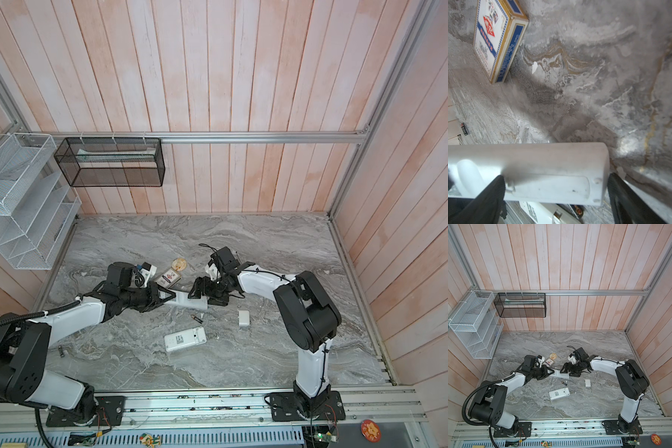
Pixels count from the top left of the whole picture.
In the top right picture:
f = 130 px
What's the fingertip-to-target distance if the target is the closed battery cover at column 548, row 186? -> 0.6 cm
